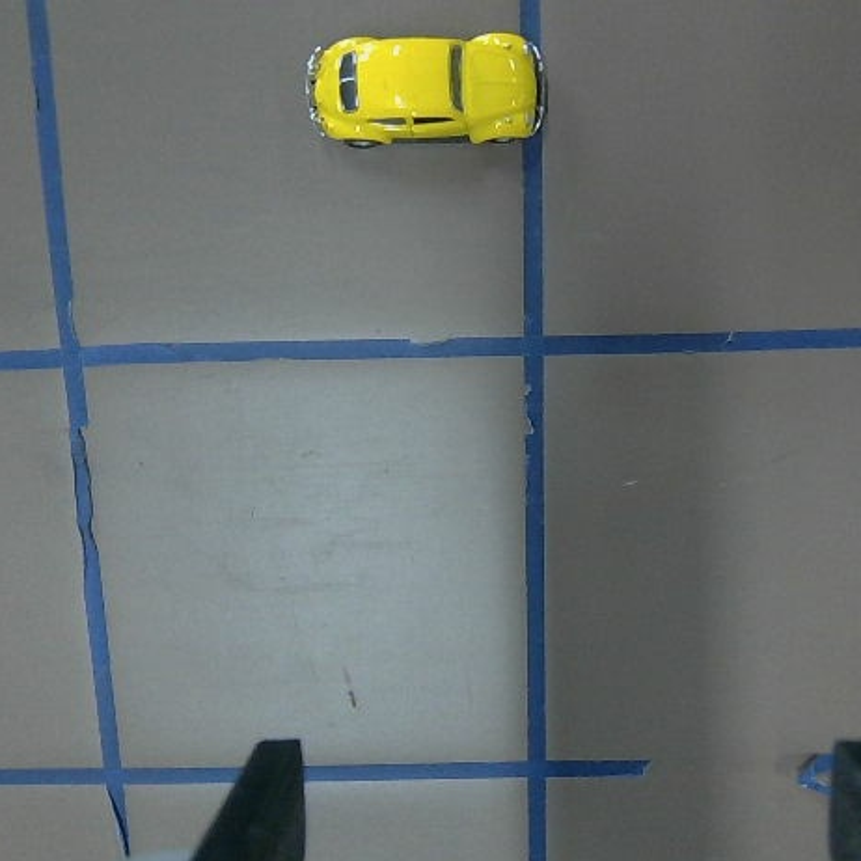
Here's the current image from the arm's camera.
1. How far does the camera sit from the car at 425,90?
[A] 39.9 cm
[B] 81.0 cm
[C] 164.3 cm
A
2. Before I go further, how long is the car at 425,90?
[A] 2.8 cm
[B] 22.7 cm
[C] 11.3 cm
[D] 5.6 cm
C
